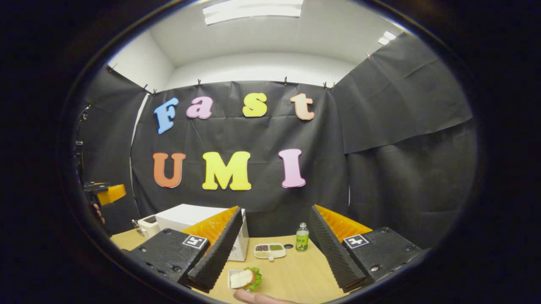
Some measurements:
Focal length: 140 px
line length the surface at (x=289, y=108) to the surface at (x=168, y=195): 1249 mm.
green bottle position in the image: (x=301, y=238)
